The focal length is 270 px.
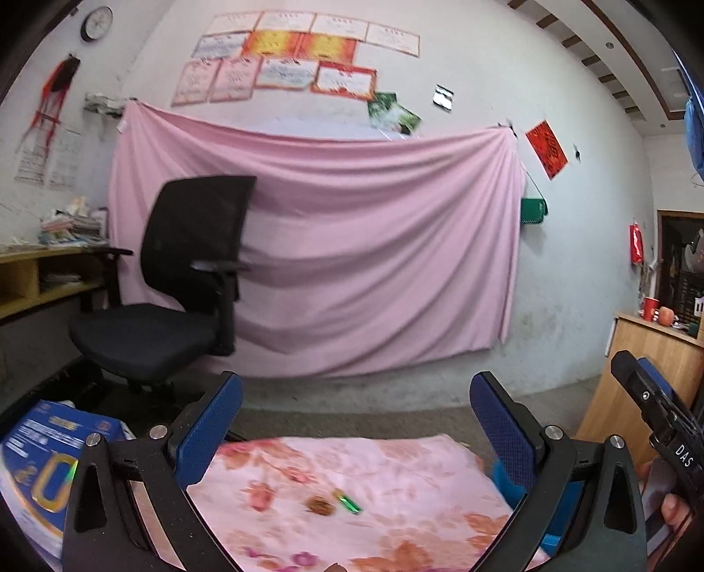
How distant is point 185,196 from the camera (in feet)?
2.641

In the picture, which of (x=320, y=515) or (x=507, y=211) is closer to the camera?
(x=320, y=515)

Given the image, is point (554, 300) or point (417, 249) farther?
point (554, 300)

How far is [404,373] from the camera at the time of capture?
1.233m

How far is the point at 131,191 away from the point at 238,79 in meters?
0.675

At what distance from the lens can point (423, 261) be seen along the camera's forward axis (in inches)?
43.45

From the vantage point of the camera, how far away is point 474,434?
1091 mm

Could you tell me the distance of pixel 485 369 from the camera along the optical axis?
132.9 cm

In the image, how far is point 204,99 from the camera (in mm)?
826

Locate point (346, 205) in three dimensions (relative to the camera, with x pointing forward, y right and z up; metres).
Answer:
(1.001, -0.026, 0.350)

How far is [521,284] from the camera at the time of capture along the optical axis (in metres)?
1.281

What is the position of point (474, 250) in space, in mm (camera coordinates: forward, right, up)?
(1110, 543, 207)

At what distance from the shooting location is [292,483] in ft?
0.862

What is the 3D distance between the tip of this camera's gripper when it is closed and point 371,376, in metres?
1.126

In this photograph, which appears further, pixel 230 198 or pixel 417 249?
pixel 417 249

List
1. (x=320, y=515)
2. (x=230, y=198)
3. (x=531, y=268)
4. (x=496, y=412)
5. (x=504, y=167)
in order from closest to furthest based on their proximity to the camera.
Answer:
1. (x=496, y=412)
2. (x=320, y=515)
3. (x=230, y=198)
4. (x=504, y=167)
5. (x=531, y=268)

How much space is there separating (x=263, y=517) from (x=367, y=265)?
3.074 feet

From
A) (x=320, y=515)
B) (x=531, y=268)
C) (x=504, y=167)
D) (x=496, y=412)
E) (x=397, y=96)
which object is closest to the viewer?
(x=496, y=412)

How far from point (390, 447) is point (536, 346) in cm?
150.6

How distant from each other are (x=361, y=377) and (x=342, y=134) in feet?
3.502

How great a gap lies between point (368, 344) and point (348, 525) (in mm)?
878

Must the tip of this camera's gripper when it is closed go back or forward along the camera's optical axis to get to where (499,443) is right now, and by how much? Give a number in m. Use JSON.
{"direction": "back", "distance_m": 0.054}

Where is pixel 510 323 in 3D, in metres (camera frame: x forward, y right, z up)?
(1.307, 0.865, -0.149)

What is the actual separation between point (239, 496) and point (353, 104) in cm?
130.2

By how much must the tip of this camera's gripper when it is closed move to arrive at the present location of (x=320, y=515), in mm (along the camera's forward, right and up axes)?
(89, -34, -200)

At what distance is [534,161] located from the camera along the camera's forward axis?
117.8cm

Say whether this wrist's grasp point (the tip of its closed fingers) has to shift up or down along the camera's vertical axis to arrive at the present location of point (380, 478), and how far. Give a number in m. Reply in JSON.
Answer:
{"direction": "down", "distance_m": 0.200}
